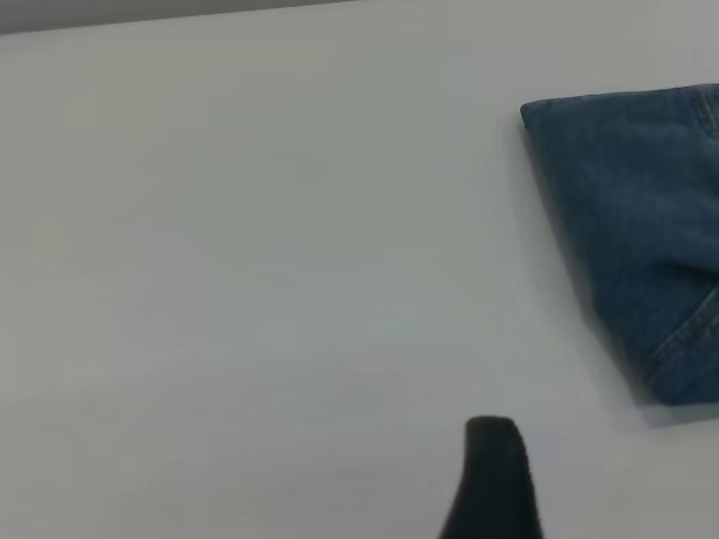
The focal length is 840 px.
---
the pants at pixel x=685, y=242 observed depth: 50.4cm.
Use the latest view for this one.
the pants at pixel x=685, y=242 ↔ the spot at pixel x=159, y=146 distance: 36.5cm.
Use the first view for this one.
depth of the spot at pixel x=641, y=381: 49.3cm.
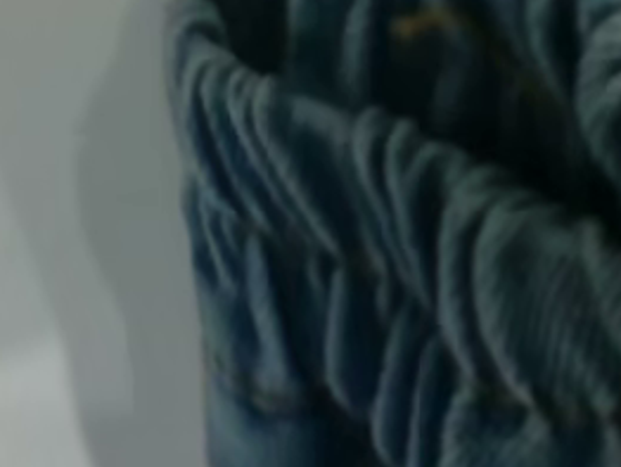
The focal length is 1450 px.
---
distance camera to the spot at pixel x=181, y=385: 22.9cm.
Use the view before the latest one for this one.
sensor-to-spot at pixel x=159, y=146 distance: 61.6cm.
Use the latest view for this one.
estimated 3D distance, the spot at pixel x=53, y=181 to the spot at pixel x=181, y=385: 4.0cm.
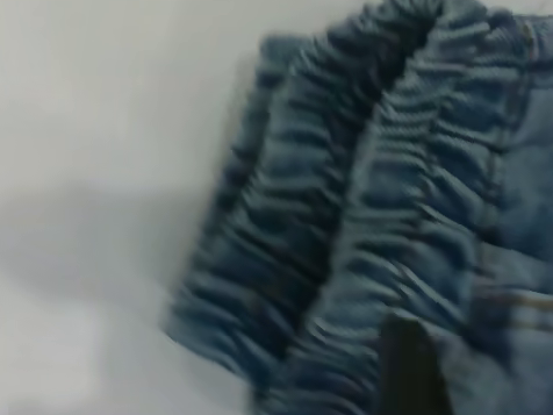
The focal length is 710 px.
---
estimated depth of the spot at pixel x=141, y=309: 22.3cm.
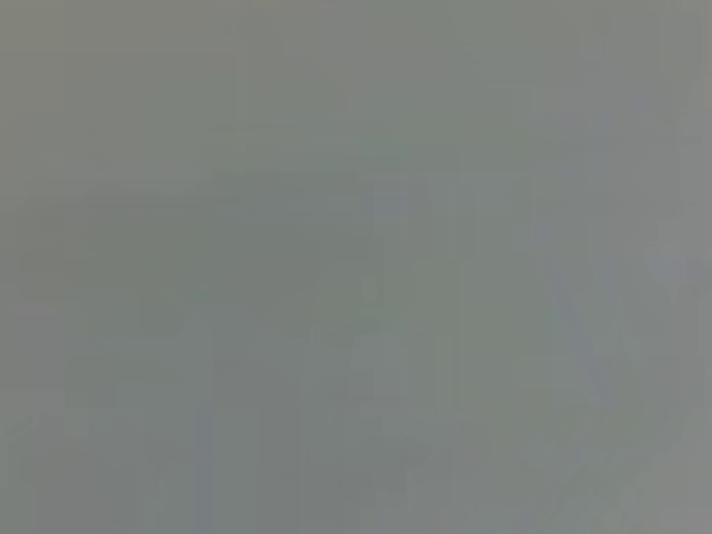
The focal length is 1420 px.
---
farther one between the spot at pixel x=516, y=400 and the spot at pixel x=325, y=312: The spot at pixel x=516, y=400.
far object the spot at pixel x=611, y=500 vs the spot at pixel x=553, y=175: The spot at pixel x=611, y=500.
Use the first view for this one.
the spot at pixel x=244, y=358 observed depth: 50.5cm.
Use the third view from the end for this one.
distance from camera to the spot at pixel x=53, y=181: 20.9cm.
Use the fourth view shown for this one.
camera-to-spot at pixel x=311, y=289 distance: 43.4cm.
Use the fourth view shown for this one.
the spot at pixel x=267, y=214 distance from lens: 41.1cm.
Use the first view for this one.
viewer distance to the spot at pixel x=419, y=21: 70.4cm.
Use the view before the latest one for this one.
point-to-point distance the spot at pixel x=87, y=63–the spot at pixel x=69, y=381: 9.8cm.
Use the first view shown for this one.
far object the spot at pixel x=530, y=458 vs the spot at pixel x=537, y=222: The spot at pixel x=537, y=222.
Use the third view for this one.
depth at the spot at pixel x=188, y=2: 23.5cm.
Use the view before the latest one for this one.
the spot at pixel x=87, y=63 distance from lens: 22.6cm.
